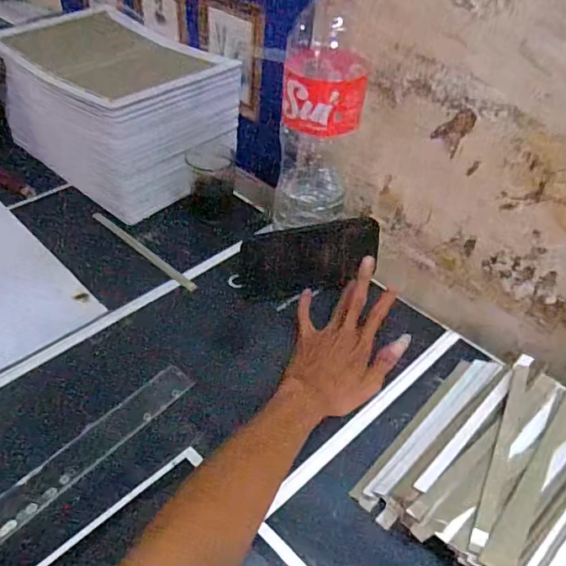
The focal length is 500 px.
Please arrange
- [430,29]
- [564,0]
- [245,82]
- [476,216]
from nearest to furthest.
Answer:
[564,0]
[430,29]
[476,216]
[245,82]

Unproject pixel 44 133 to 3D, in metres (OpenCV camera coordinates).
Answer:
(-0.351, -0.218, 0.753)

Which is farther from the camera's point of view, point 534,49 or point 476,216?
point 476,216

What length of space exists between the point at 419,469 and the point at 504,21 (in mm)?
412

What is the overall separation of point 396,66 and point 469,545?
47.8 cm

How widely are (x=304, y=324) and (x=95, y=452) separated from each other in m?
0.248

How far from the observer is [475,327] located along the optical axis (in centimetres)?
66.3

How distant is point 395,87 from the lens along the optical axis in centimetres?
59.0

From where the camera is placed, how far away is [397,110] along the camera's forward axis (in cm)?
60.2

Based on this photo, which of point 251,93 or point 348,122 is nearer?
point 348,122

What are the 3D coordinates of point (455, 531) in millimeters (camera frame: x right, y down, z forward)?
(137, 198, 389)

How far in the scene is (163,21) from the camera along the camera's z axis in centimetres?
79.1

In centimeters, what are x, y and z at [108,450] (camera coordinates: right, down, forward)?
(-16.6, 15.9, 45.9)

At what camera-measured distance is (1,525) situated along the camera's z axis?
1.305 feet

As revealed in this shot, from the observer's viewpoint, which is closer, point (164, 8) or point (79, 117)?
point (79, 117)

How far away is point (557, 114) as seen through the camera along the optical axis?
1.641ft

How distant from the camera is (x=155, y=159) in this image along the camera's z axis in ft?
2.178

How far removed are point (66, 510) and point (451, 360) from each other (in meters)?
0.423

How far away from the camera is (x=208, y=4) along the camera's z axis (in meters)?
0.726

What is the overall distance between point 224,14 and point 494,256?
1.558 feet

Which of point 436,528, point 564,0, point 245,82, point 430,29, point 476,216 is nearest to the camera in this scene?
point 436,528

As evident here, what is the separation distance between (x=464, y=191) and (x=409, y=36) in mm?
172

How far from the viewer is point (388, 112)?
0.609 meters
